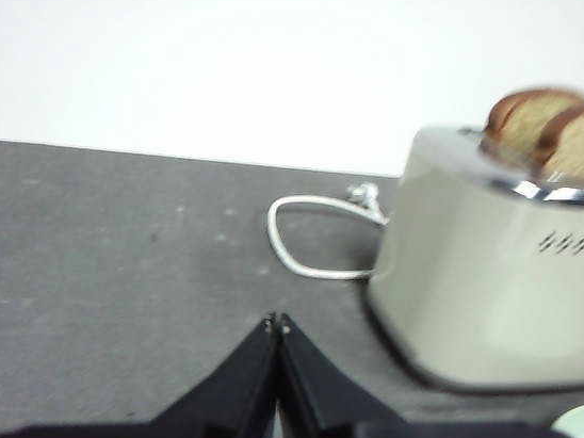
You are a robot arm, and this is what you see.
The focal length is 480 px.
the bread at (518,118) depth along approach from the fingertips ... 28.7 centimeters.
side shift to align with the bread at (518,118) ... 19.6 centimeters right.
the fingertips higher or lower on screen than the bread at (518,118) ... Lower.
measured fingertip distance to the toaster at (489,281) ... 25.3 centimeters.
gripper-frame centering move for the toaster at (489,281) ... 14.8 centimeters right, 7.9 centimeters down.
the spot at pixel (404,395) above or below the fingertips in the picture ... Below.
